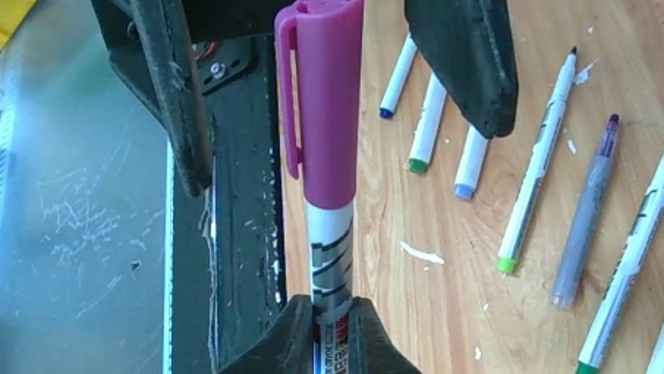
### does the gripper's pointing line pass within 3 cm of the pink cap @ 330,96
No

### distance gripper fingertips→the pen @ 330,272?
About 25 mm.

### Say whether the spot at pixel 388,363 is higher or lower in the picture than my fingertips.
Lower.

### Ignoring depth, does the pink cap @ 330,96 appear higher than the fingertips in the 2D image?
Yes.

